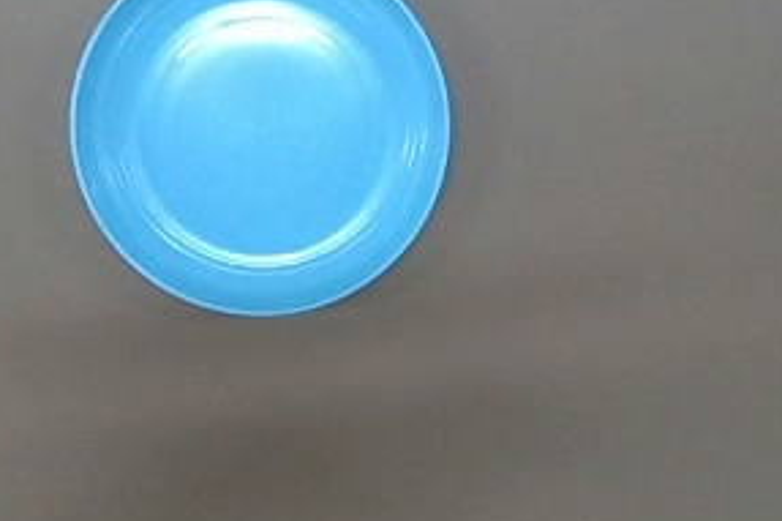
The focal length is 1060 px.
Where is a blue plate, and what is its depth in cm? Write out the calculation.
Pixel: (262, 121)
Endpoints: (69, 126), (450, 126)
Size in pixels = 450 − 69 = 381 px
True size ≈ 19.8 cm
Distance from the camera = focal length × true size ÷ size in pixels = 1060 × 19.8 ÷ 381 = 55.1 cm
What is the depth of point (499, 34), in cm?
57.0
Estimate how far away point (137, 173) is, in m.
0.567
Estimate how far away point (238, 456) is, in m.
0.596
